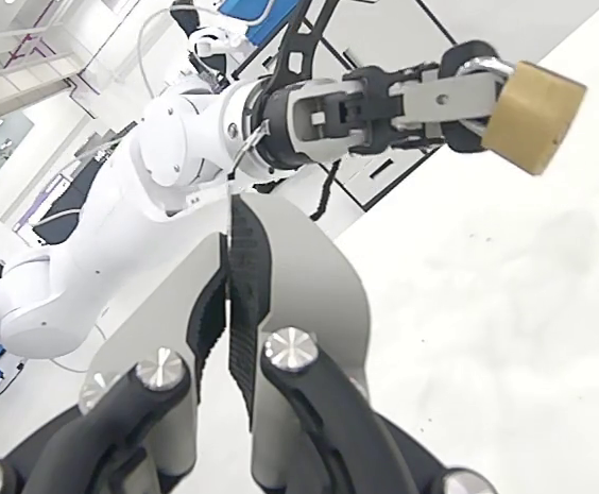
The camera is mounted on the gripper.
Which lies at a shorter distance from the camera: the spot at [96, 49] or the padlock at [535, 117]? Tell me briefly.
The padlock at [535, 117].
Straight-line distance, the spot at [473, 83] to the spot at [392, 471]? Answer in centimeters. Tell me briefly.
Just about 23 centimetres.
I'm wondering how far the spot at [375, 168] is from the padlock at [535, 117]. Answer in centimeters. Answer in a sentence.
It's about 244 centimetres.
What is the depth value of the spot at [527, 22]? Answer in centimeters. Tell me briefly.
Looks like 291 centimetres.
